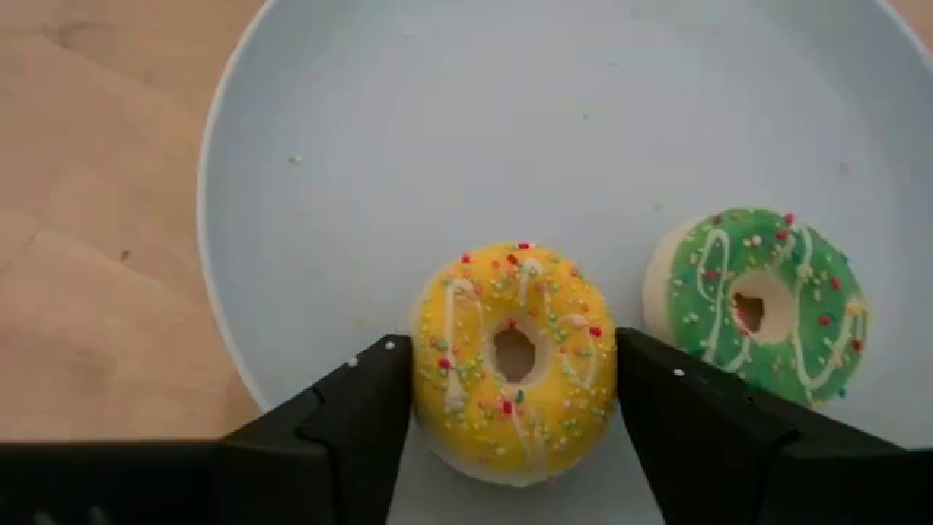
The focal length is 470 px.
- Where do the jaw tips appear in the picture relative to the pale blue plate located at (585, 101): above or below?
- In the picture, the jaw tips are below the pale blue plate located at (585, 101).
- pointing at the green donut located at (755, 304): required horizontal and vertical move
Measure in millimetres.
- Right 58 millimetres and up 8 millimetres.
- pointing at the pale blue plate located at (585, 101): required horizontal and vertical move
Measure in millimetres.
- Right 21 millimetres and up 53 millimetres.
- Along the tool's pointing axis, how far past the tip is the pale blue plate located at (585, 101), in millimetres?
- About 42 millimetres.
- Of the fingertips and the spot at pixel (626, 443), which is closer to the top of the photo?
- The fingertips are nearer the top of the photo than the spot at pixel (626, 443).
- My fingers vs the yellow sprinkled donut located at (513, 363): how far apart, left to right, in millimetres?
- Left 1 millimetre.
